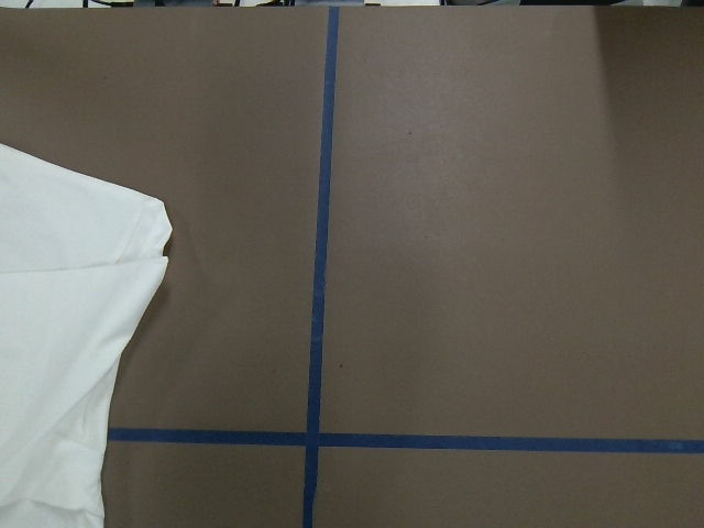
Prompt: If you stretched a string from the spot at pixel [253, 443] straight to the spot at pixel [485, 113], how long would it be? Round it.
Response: about 35 centimetres

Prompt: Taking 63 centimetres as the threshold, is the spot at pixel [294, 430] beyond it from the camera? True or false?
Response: false

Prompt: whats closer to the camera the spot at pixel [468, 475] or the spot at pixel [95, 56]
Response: the spot at pixel [468, 475]

